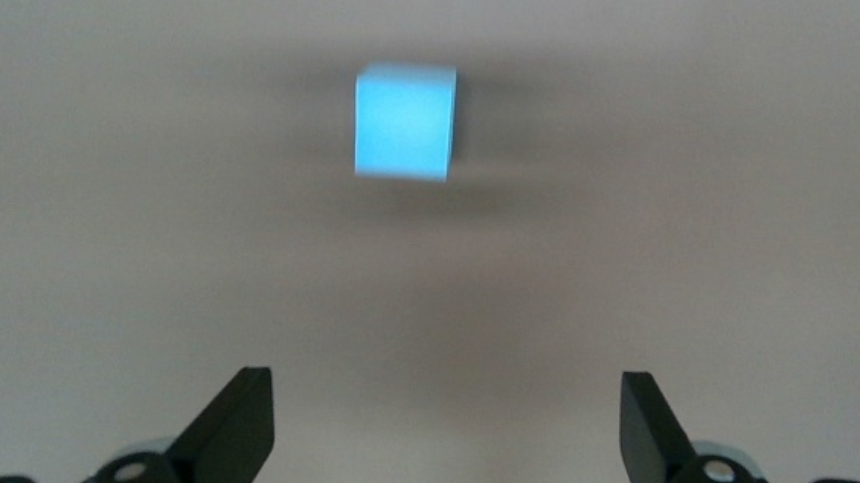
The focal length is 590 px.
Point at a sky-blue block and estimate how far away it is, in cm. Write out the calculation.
Position in the image: (406, 102)
Opposite edges: (356, 118), (452, 123)
Apparent size = √((452 − 356)² + (123 − 118)²) = 96 px
True size ≈ 6.0 cm
Depth = focal length × true size / apparent size = 590 × 6.0 / 96 = 36.9 cm
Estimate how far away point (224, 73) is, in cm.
42.3
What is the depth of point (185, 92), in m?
0.43
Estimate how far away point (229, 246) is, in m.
0.47
